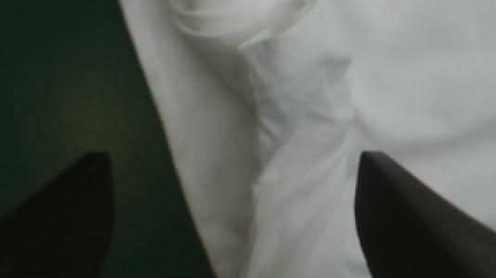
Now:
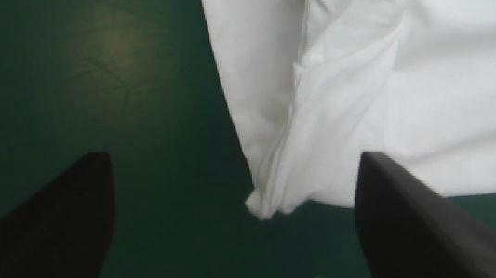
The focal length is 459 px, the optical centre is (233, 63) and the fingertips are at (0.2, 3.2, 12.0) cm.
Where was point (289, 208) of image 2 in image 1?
out of view
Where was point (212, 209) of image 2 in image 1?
out of view
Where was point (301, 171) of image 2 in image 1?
out of view
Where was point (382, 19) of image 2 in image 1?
[326, 140]
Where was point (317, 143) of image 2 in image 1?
[281, 261]
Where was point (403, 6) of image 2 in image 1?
[344, 127]
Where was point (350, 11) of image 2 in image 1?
[297, 135]
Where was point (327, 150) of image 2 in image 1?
[290, 267]
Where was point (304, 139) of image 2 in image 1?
[268, 256]
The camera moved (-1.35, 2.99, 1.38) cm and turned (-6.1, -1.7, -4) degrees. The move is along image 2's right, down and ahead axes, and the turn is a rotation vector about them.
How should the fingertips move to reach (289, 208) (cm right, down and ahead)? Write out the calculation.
Same point in image 1: out of view, so can't triangulate
Depth by eye ≈ 17.7 cm
Right of the camera = (x − centre x) × depth / focal length = (289 − 233) × 17.7 / 459 = 2.2 cm
Down from the camera = (y − centre y) × depth / focal length = (208 − 63) × 17.7 / 459 = 5.6 cm
Offset = (right, down, depth) − fingertips = (2.2, 5.6, 17.7) − (0.2, 3.2, 12.0) = (2.0, 2.4, 5.7) cm
Between the fingers? no
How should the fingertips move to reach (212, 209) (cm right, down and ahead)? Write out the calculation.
Same point in image 1: out of view, so can't triangulate
Depth by eye ≈ 22.4 cm
Right of the camera = (x − centre x) × depth / focal length = (212 − 233) × 22.4 / 459 = -1.0 cm
Down from the camera = (y − centre y) × depth / focal length = (209 − 63) × 22.4 / 459 = 7.1 cm
Offset = (right, down, depth) − fingertips = (-1.0, 7.1, 22.4) − (0.2, 3.2, 12.0) = (-1.2, 3.9, 10.4) cm
Between the fingers? no
